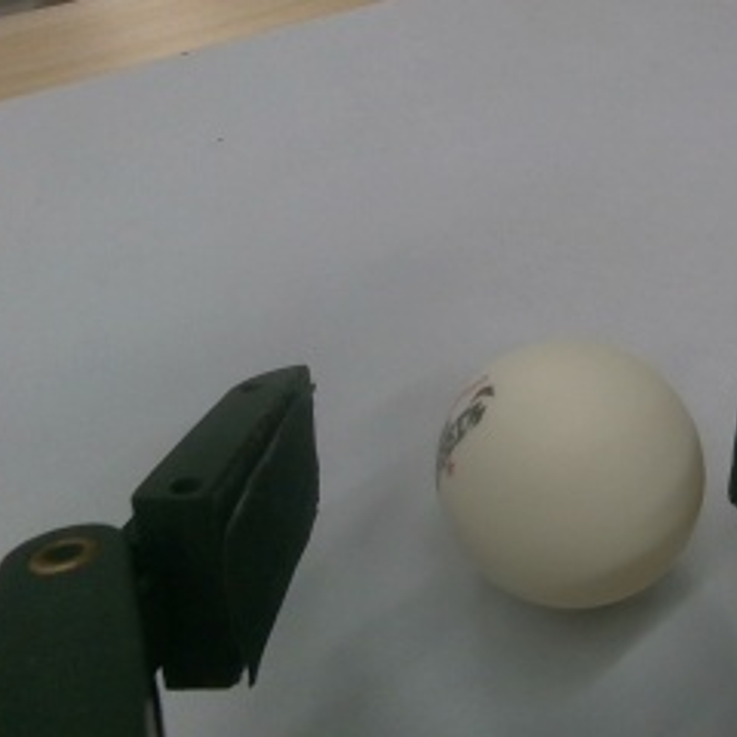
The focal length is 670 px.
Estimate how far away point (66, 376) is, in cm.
13.4
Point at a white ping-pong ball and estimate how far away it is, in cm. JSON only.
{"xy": [569, 468], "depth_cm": 7.4}
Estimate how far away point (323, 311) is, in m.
0.145
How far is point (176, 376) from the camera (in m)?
0.134
